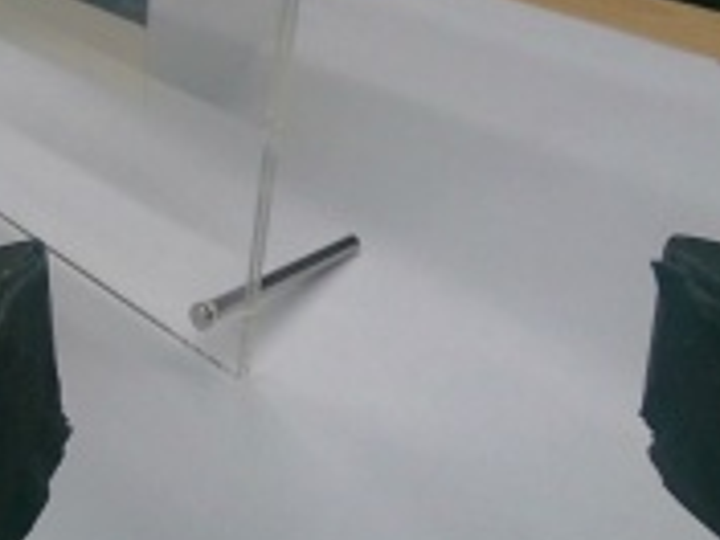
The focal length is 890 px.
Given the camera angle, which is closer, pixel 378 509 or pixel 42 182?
pixel 378 509

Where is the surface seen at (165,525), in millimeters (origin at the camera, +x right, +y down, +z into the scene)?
(-47, 61, 212)

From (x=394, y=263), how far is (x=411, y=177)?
5.0cm

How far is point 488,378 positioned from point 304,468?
61 mm

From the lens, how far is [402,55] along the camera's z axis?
1.337ft

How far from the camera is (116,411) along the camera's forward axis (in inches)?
9.34

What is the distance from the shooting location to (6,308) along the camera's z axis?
0.081 m

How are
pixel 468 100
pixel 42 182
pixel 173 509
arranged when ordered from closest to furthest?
pixel 173 509
pixel 42 182
pixel 468 100

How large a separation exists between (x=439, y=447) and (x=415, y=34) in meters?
0.244

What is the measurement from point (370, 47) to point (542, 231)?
14.6cm

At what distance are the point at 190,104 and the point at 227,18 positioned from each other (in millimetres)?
27

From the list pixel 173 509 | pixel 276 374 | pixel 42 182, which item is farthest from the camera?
pixel 42 182

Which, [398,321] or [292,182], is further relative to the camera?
[292,182]

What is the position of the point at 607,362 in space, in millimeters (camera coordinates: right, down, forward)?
(70, 26, 265)

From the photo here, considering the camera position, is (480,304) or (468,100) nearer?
(480,304)

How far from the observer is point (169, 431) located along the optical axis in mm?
234

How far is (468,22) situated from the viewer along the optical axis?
43.5 centimetres

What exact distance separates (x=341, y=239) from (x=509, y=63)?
0.506ft

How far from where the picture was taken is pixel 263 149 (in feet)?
0.699

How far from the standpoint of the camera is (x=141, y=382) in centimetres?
24.6

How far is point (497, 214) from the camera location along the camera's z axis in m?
0.318

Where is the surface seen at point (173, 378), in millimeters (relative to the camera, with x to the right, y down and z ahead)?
(-53, 30, 248)

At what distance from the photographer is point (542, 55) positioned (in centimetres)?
41.3
